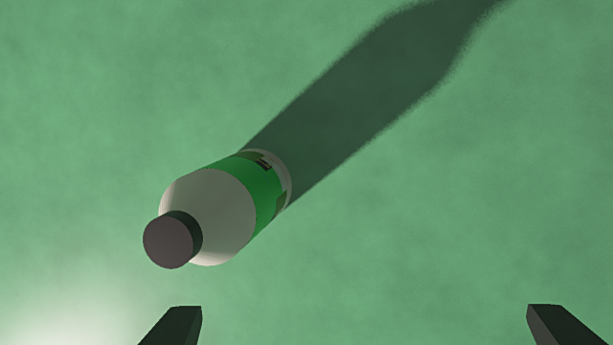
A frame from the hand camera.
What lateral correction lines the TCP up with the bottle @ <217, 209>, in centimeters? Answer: left 7.1 cm
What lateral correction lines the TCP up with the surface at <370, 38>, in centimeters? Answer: right 2.5 cm
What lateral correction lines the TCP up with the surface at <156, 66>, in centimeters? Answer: left 14.4 cm
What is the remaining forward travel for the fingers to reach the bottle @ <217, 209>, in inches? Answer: ~6.5 in
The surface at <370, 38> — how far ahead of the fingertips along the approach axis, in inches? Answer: ~11.4 in
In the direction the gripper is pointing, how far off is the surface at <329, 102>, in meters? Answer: ~0.284 m
